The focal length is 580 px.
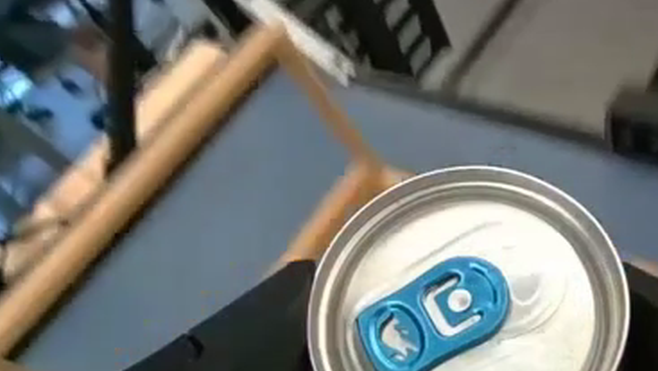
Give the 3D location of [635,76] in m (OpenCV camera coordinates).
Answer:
(0.768, -0.276, 1.368)

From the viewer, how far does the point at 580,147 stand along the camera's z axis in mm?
451

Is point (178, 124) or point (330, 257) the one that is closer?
point (330, 257)

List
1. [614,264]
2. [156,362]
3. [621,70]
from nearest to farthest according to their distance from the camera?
[156,362] < [614,264] < [621,70]

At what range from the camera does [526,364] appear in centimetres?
9.8

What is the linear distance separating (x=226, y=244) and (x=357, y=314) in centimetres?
46.8

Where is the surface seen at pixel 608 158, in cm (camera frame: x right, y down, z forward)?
(21.9, -2.1, 43.2)

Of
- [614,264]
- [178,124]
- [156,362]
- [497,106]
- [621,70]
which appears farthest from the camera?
[621,70]

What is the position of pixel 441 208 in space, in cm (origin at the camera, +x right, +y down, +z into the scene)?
(2.4, 0.5, 12.0)

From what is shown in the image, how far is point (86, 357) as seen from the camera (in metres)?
0.541

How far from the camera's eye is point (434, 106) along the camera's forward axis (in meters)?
0.571

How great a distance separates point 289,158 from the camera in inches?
24.08

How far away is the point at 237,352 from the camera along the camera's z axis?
7.2cm

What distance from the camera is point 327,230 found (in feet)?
1.596

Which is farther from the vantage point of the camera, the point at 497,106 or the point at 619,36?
the point at 619,36

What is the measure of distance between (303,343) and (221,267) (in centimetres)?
46.8

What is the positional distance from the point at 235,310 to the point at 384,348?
0.032 meters

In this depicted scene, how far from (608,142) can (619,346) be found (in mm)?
380

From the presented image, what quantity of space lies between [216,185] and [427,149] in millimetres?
237

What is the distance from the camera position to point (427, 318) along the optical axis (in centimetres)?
10.4

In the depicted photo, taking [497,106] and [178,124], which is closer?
[178,124]

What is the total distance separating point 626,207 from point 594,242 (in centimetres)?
33.7

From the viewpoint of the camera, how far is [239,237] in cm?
56.5
